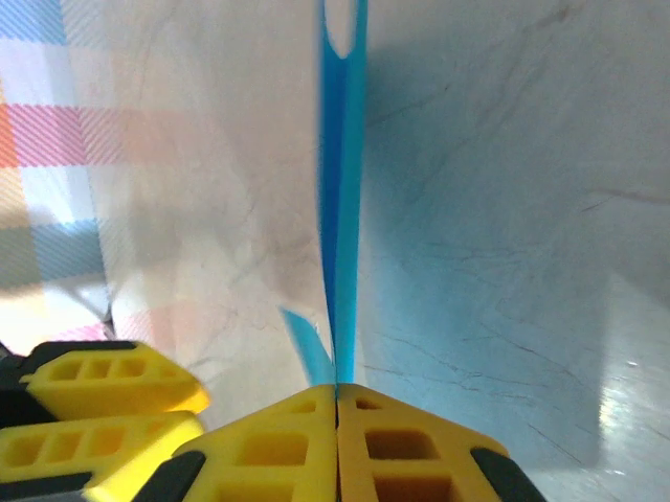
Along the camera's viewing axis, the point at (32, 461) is 13.0cm out.
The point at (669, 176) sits 9.2cm from the camera.
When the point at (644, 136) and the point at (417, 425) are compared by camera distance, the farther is the point at (644, 136).
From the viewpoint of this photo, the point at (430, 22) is 13.0cm away.
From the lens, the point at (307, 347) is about 21.8cm away.
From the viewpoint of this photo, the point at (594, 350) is 11.0cm away.
